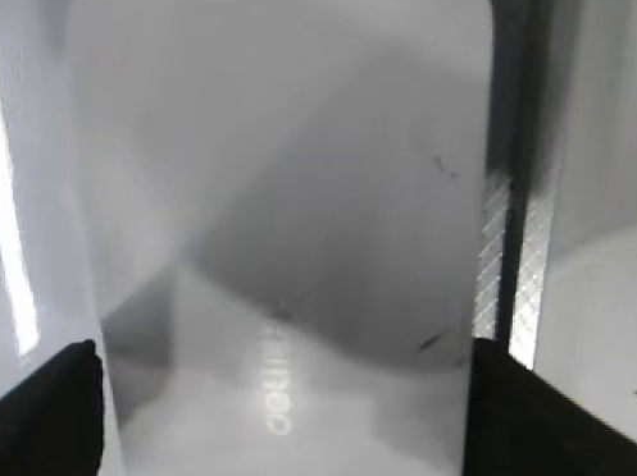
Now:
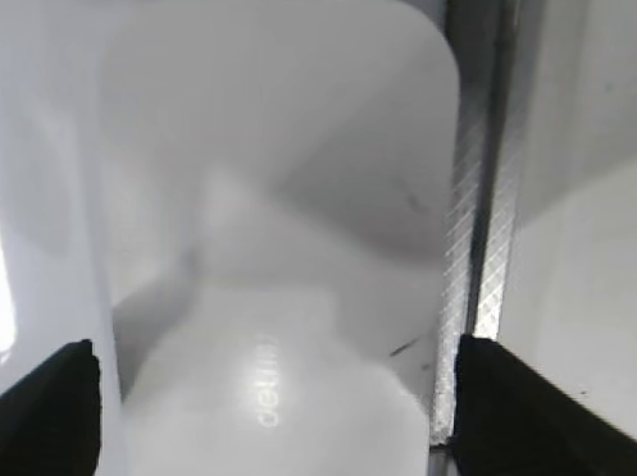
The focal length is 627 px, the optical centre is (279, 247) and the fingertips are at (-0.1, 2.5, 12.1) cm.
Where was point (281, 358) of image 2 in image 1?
[291, 356]
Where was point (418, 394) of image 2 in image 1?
[450, 395]
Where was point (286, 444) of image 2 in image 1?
[300, 453]
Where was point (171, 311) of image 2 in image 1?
[166, 317]
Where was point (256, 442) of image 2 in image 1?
[266, 451]
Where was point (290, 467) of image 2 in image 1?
out of view
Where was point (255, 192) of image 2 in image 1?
[254, 168]
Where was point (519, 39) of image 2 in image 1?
out of view
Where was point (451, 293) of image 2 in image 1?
[486, 279]
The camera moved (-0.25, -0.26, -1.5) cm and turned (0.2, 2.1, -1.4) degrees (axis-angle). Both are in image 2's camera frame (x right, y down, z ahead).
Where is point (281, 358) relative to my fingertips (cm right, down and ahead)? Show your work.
In image 1: (291, 356)
Lens distortion: small
With the camera's turn undone = (291, 356) rotated by (-0.2, -2.1, 1.4) degrees = (265, 358)
Parallax in x = 265 - 281 = -16 px
Pixels from centre = 265 - 279 = -14 px
Depth = (focal length * move right - pixels from centre * move ahead) / parallax = (627 * (-0.25) - (-14) * (-1.5)) / (-16) = (-156.75 - 21) / (-16) = -177.75 / (-16) = 11.1 cm
Right of the camera = (x - centre x) * depth / focal length = (281 - 279) * 11.1 / 627 = 0.0 cm
Down from the camera = (y - centre y) * depth / focal length = (358 - 247) * 11.1 / 627 = 2.0 cm
From the fingertips = (right, down, depth) - fingertips = (0.0, 2.0, 11.1) - (-0.1, 2.5, 12.1) = (0.1, -0.5, -1.0) cm
Between the fingers? yes
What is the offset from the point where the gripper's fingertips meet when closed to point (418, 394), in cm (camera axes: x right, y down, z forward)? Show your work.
In image 1: (450, 395)
Lens distortion: small
With the camera's turn undone = (450, 395) rotated by (-0.2, -2.1, 1.4) degrees = (422, 400)
Parallax in y = 400 - 394 = 6 px, too small to triangulate
Depth by eye ~ 11.5 cm
Right of the camera = (x - centre x) * depth / focal length = (418 - 279) * 11.5 / 627 = 2.5 cm
Down from the camera = (y - centre y) * depth / focal length = (394 - 247) * 11.5 / 627 = 2.7 cm
From the fingertips = (right, down, depth) - fingertips = (2.5, 2.7, 11.5) - (-0.1, 2.5, 12.1) = (2.6, 0.2, -0.6) cm
Between the fingers? maybe
